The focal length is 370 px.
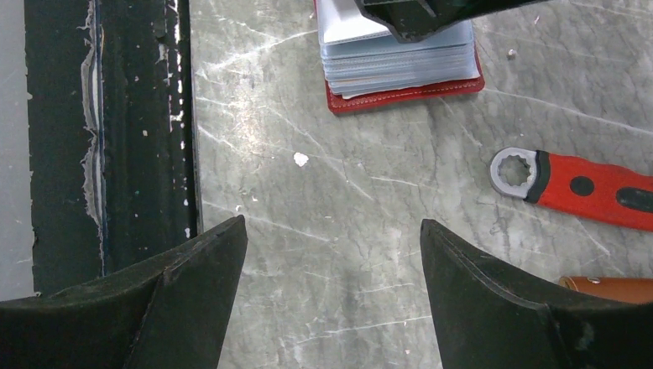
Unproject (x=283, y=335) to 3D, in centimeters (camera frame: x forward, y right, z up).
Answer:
(24.3, -2.8, -10.1)

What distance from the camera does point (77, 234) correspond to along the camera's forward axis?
0.261m

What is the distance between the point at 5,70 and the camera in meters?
0.280

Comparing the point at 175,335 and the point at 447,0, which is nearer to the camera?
the point at 175,335

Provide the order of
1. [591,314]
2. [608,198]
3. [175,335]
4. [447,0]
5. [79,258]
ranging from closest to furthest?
[591,314] → [175,335] → [447,0] → [608,198] → [79,258]

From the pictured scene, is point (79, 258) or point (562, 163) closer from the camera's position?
point (562, 163)

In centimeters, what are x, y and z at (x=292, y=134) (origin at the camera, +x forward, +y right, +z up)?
(25.3, -2.3, 3.5)

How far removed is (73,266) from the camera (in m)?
0.260

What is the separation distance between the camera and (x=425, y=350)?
0.759 ft

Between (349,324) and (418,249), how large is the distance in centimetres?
6.7

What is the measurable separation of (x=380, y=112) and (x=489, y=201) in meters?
0.093

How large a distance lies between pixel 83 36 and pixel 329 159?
204mm

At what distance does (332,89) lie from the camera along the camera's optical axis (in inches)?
9.39

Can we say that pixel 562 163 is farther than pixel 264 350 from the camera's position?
No

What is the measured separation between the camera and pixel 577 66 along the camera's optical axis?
0.766 ft

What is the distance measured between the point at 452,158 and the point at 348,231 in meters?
0.085

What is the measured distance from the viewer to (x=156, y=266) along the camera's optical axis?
0.095 metres

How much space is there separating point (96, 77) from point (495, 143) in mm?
287

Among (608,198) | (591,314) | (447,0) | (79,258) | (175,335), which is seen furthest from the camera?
(79,258)

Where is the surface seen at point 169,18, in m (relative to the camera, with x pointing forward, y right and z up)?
(0.272, -0.116, 0.122)

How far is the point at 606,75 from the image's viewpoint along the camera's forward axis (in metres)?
0.231

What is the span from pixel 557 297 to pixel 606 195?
19.0 cm

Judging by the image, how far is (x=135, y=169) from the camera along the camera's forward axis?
0.867 feet
